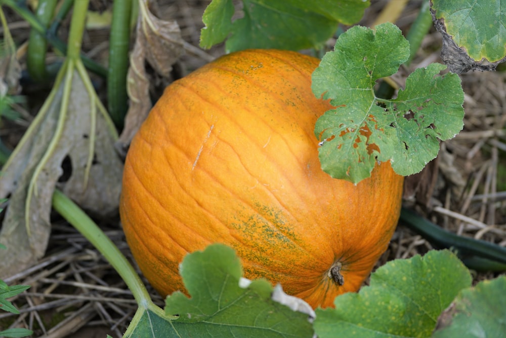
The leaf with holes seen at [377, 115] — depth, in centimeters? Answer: It's 72.2 centimeters away.
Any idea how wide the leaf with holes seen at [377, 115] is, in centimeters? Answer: Probably around 12.8 centimeters.
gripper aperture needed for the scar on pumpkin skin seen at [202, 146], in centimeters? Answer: Approximately 0.3 centimeters.
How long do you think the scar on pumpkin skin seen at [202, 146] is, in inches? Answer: About 1.8 inches.
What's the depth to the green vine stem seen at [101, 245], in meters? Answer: Close to 0.833 meters.
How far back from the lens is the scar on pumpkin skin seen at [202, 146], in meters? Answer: Looks like 0.751 meters.
